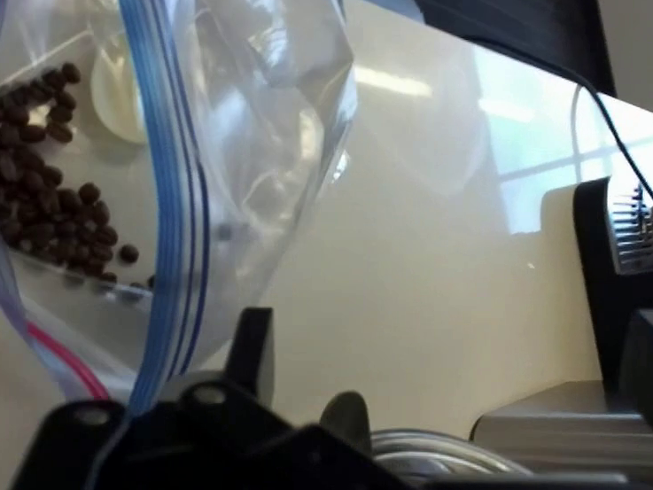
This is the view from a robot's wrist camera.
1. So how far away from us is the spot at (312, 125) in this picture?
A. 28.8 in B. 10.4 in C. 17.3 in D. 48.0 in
B.
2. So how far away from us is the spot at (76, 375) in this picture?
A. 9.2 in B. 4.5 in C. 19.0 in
A.
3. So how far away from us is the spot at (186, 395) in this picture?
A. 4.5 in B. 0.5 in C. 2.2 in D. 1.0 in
A.
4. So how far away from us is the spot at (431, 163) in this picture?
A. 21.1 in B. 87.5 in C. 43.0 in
A.
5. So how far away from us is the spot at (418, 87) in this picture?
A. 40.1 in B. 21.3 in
B.
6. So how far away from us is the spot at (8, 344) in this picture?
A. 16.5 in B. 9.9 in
B.
